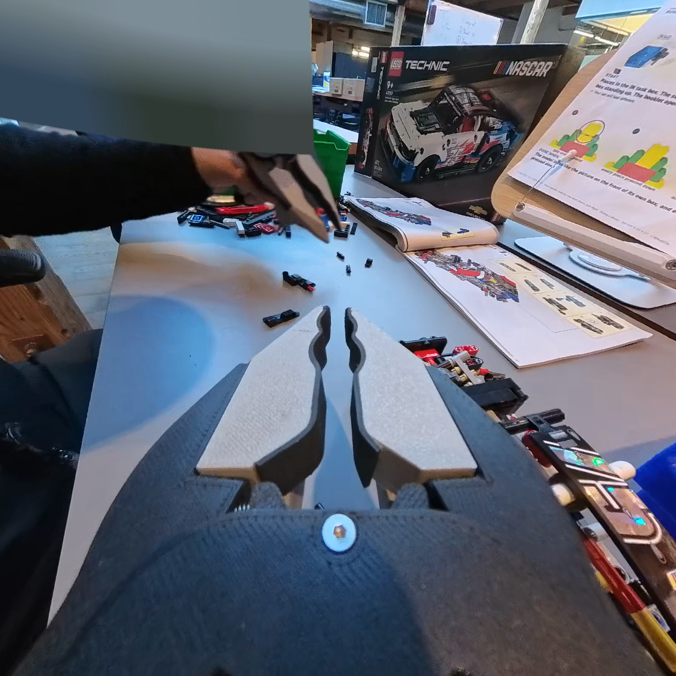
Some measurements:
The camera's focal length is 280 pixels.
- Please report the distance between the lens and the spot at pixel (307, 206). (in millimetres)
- 335 millimetres
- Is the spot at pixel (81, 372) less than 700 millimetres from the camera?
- yes
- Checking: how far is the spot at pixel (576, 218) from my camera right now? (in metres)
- 0.394 metres
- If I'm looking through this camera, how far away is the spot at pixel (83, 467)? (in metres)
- 0.173 metres
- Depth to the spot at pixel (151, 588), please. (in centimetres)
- 4.3 centimetres
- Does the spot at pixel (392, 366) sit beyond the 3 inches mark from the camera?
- yes
